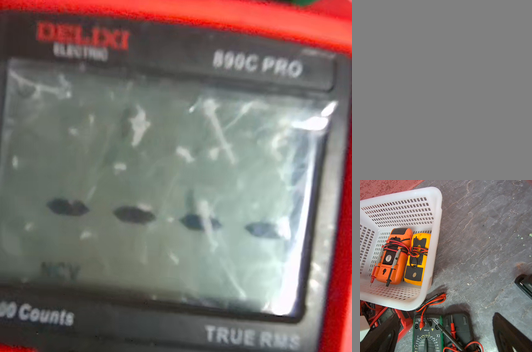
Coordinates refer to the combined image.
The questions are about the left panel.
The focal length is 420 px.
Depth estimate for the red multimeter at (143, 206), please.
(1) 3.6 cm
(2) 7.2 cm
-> (2)
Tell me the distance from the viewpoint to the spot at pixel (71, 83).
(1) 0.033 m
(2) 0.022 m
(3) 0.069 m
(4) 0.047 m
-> (3)
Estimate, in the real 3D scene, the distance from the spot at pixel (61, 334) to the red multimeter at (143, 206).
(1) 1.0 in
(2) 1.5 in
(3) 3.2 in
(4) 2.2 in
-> (1)
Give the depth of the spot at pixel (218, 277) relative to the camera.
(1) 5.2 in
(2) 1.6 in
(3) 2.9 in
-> (3)
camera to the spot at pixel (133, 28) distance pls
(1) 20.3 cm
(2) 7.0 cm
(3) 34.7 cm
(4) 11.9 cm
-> (2)
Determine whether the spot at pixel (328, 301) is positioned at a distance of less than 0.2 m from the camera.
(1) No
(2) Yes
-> (2)
